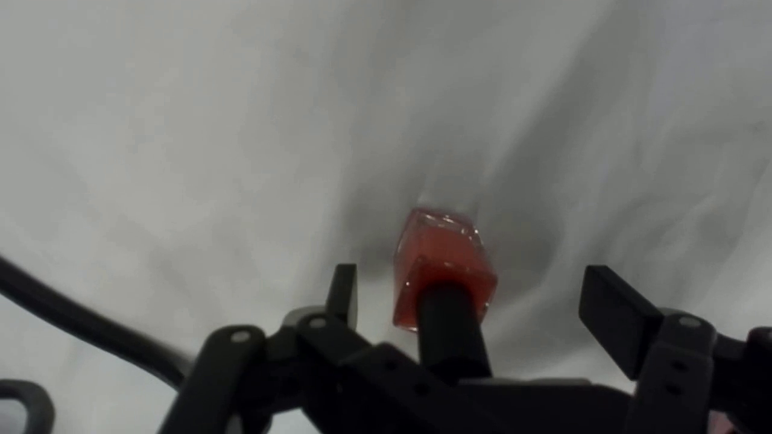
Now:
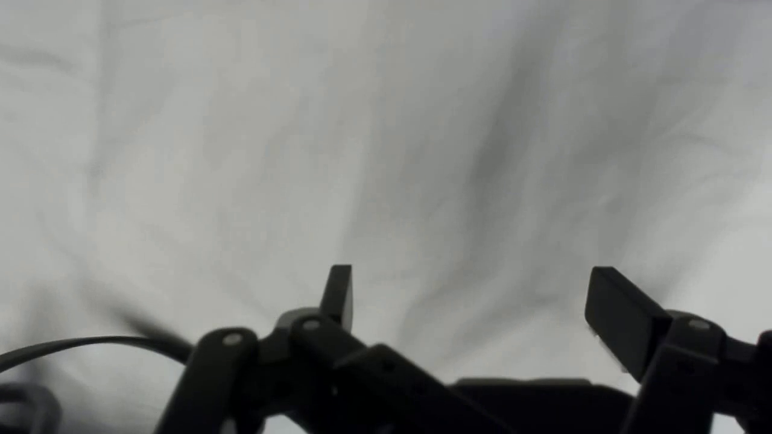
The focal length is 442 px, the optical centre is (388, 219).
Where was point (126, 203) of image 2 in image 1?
out of view
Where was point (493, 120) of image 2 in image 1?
[568, 62]
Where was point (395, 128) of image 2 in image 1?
[420, 46]
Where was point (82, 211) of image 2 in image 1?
out of view
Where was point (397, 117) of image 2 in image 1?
[427, 29]
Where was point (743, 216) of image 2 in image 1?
out of view
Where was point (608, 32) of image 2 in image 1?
out of view
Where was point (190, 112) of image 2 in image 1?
out of view
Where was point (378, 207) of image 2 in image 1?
[372, 164]
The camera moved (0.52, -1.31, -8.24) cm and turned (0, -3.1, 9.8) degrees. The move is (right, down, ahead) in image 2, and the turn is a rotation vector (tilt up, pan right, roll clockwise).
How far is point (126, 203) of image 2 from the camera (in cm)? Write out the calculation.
Match in image 1: out of view, so can't triangulate
Depth ≈ 24.9 cm
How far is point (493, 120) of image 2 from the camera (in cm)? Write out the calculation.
Match in image 1: (568, 62)
Lens distortion: small
With the camera's turn undone = (568, 62) rotated by (0, 3.1, -9.8) degrees = (566, 27)
Parallax in y = 27 - 120 = -93 px
Pixels from centre = 27 - 219 = -192 px
Depth = (focal length * move down - pixels from centre * move ahead) / parallax = (442 * (-1.31) - (-192) * (-8.24)) / (-93) = (-579.02 - 1582.08) / (-93) = -2161.1 / (-93) = 23.2 cm
